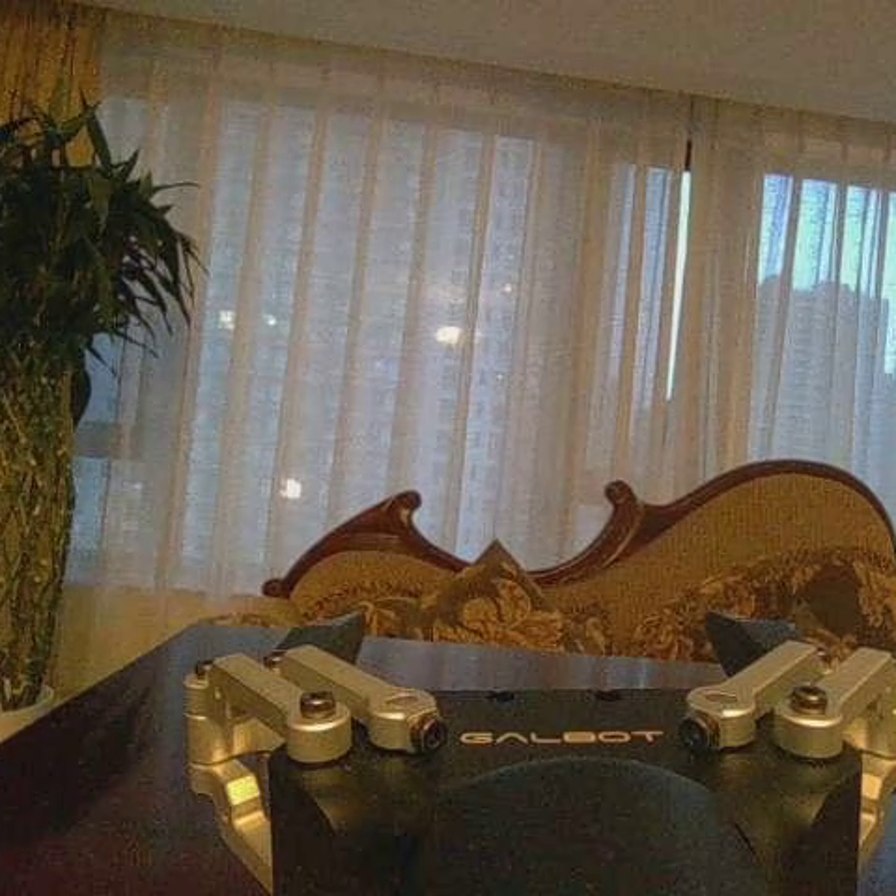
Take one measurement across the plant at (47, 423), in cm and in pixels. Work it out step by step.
Physical span ≈ 126.1 cm
Edges: (47, 112), (47, 665)
Span in the image = 665 - 112 = 553 px
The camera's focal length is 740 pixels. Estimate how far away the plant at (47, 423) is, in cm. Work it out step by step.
Distance = focal length × physical span / span in the image = 740 × 126.1 / 553 = 168.7 cm
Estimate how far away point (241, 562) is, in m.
2.42
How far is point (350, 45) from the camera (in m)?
2.47
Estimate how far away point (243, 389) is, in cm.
242.4
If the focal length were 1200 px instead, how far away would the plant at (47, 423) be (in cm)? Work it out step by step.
Distance = focal length × physical span / span in the image = 1200 × 126.1 / 553 = 273.6 cm
